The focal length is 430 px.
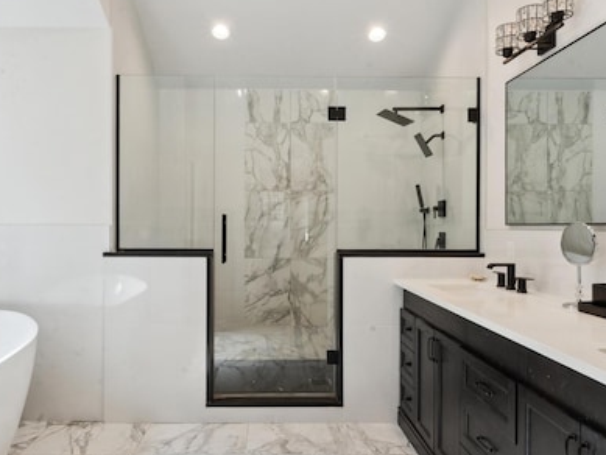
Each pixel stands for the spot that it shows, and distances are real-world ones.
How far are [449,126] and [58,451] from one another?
10.0ft

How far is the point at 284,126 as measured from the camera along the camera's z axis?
296cm

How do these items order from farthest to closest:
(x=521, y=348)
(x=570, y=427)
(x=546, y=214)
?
(x=546, y=214) → (x=521, y=348) → (x=570, y=427)

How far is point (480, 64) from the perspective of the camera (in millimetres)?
2877

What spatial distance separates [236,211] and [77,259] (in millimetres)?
1033

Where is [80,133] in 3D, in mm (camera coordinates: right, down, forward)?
(-1357, -569, 2576)

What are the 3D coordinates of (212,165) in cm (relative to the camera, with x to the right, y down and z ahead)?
(-62, -41, 290)

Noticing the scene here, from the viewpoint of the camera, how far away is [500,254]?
2.58m

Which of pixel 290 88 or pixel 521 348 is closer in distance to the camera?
pixel 521 348

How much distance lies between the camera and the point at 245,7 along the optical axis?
10.4 ft

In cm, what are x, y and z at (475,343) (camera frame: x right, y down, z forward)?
(65, 44, 166)

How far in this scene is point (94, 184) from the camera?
8.42ft

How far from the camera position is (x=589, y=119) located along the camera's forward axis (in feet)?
6.01

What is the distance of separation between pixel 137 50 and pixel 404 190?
213 cm

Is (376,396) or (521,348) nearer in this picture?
(521,348)

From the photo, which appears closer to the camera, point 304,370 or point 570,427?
point 570,427

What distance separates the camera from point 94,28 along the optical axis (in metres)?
2.60

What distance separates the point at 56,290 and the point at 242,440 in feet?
4.66

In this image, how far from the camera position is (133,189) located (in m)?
2.74

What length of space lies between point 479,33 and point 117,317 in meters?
2.89

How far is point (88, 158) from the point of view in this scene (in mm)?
2571

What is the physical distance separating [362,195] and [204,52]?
1.59 meters

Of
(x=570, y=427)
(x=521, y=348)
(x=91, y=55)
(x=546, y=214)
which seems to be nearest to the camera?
(x=570, y=427)
